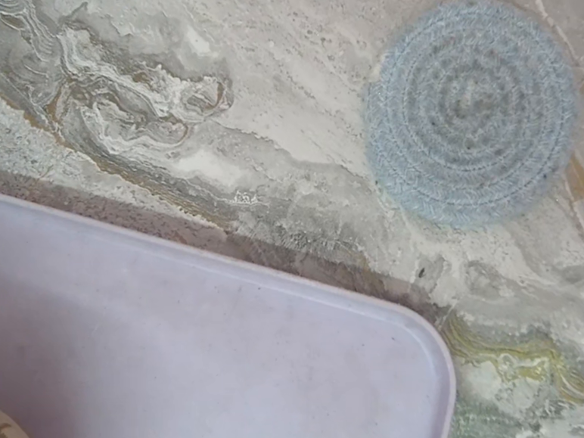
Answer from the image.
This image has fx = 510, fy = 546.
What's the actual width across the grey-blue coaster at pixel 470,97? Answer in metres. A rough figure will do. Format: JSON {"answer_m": 0.10}
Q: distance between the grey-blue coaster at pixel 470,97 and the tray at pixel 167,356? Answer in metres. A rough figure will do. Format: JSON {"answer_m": 0.19}
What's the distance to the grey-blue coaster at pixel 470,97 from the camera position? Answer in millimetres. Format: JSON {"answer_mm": 254}
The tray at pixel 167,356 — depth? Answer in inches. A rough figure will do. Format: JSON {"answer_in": 10}
